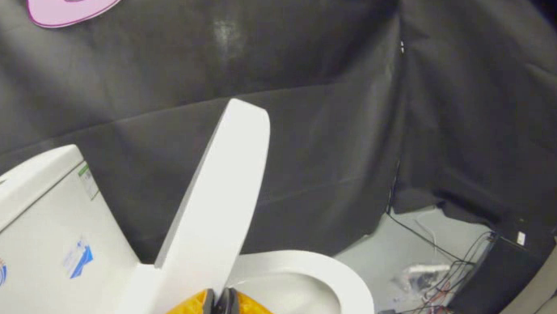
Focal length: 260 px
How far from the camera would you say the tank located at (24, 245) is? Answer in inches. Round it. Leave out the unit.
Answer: 7
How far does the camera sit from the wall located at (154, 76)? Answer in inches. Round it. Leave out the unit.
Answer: 22
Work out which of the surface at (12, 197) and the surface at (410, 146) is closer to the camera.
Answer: surface at (12, 197)
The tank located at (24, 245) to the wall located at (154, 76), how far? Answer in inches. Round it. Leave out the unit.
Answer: 20
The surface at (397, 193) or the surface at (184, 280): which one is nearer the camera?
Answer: surface at (184, 280)
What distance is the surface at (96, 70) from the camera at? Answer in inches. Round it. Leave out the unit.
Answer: 19
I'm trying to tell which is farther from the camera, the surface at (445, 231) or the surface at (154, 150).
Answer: surface at (445, 231)
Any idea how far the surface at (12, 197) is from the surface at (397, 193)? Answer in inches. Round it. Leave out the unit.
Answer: 53
